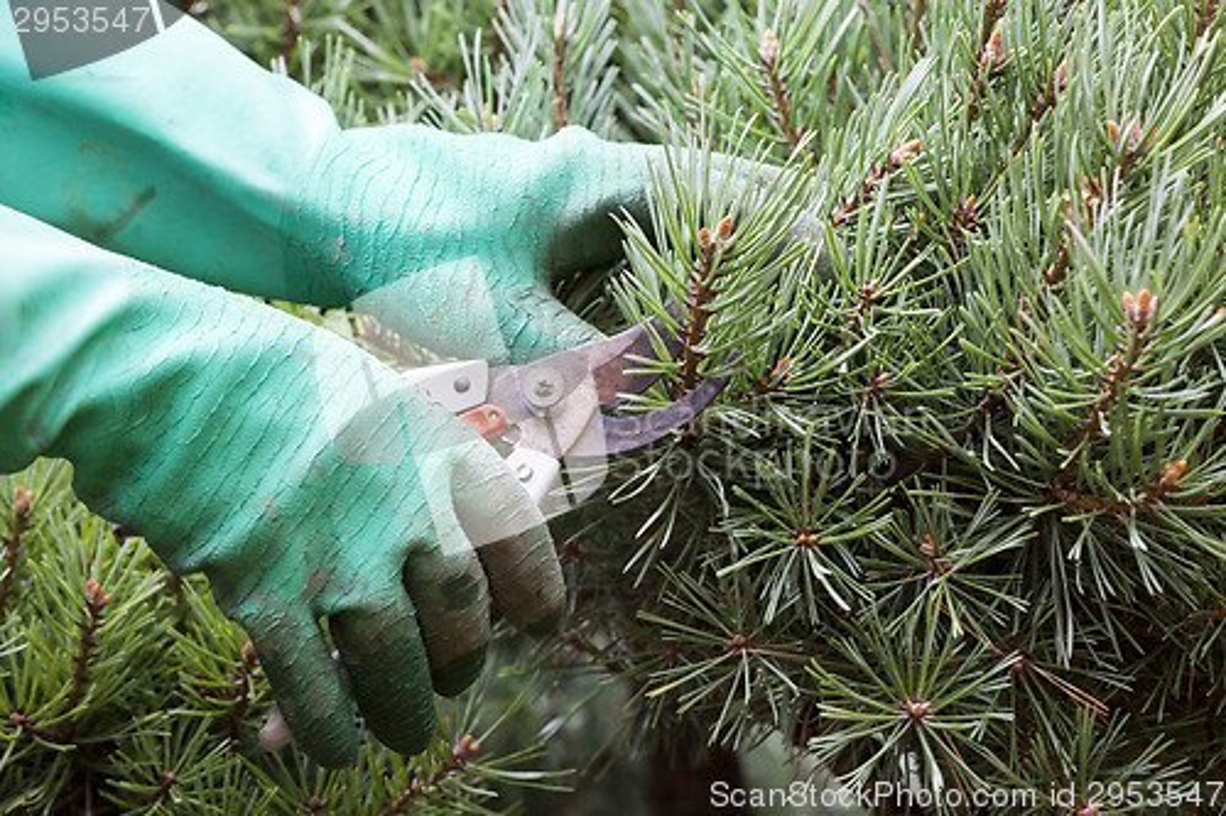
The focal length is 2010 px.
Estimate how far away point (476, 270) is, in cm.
77.1
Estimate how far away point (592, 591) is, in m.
0.82
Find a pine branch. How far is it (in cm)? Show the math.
Position in the image: (702, 300)
Opposite edges: (682, 395), (727, 216)
Size in the image = √((727 - 682)² + (395 - 216)²) = 185 px
Real size ≈ 6.0 cm
Depth = focal length · real size / size in the image = 2010 · 6.0 / 185 = 65.2 cm
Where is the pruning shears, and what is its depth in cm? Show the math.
Position in the image: (555, 417)
Opposite edges: (261, 731), (673, 334)
Size in the image = √((673 - 261)² + (731 - 334)²) = 572 px
Real size ≈ 20.3 cm
Depth = focal length · real size / size in the image = 2010 · 20.3 / 572 = 71.3 cm
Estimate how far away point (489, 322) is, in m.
0.76
